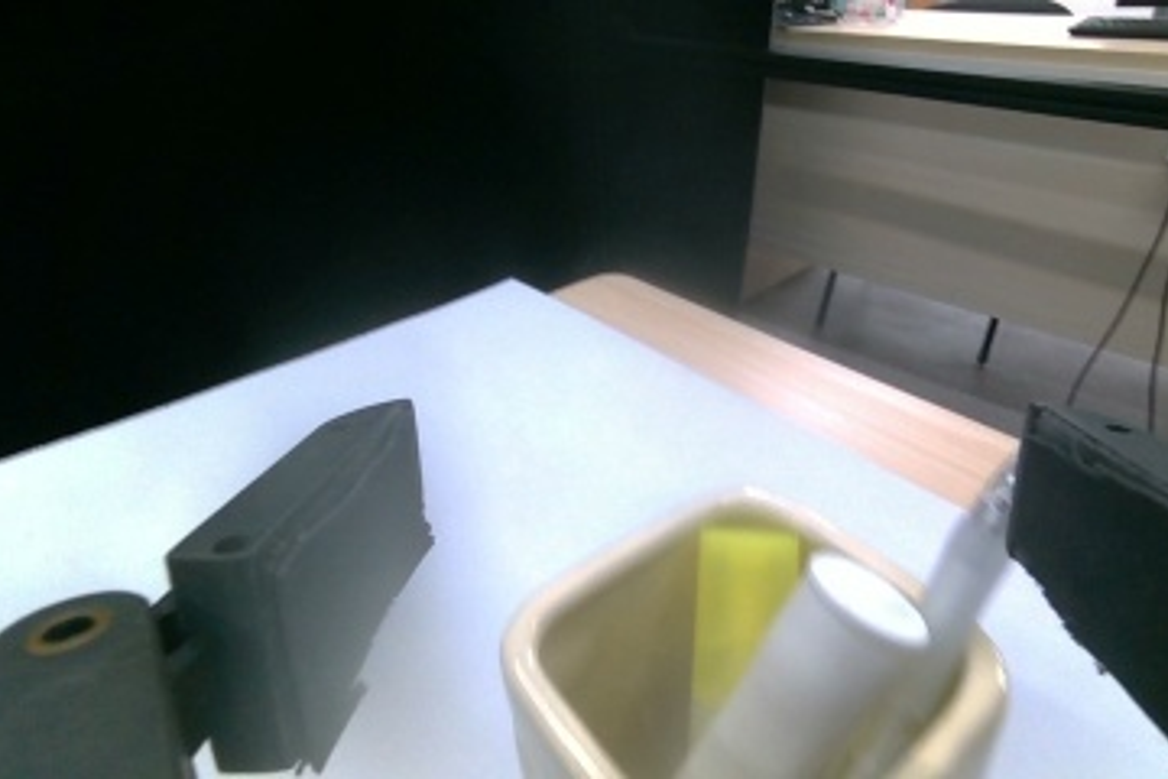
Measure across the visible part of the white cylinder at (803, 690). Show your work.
Real size ≈ 2.2 cm
Endpoints: (755, 660), (859, 726)
Size in the image = √((859 - 755)² + (726 - 660)²) = 123 px
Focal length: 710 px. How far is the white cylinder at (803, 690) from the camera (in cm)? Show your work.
Distance from the camera = focal length × real size / size in the image = 710 × 2.2 / 123 = 12.7 cm
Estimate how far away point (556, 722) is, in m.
0.126
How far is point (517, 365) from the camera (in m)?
0.445
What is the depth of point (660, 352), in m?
0.498
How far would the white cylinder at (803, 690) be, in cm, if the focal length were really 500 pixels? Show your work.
Distance from the camera = focal length × real size / size in the image = 500 × 2.2 / 123 = 8.9 cm
